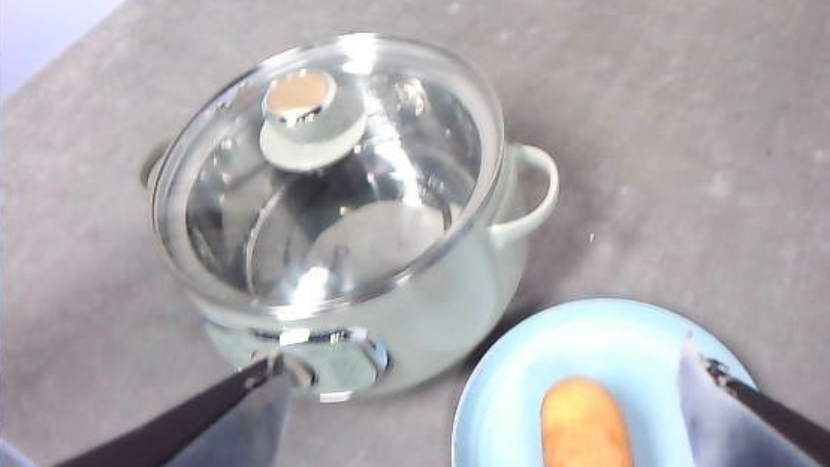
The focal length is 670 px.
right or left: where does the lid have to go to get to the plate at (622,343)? right
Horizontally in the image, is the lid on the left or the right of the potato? left
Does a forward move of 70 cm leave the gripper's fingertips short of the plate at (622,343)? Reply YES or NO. NO
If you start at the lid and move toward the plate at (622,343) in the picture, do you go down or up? down
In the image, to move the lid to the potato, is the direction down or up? down
